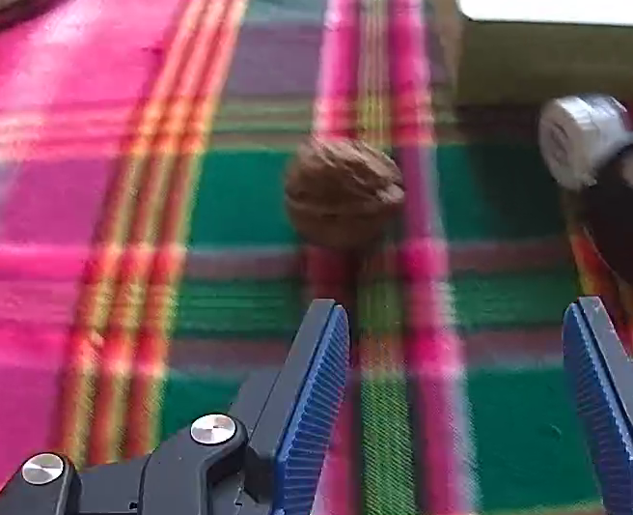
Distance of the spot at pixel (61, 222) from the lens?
I'd estimate 0.184 m.
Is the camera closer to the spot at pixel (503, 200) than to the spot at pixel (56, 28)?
yep
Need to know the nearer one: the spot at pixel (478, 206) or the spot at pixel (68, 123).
the spot at pixel (478, 206)
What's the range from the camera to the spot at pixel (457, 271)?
Close to 0.161 m.
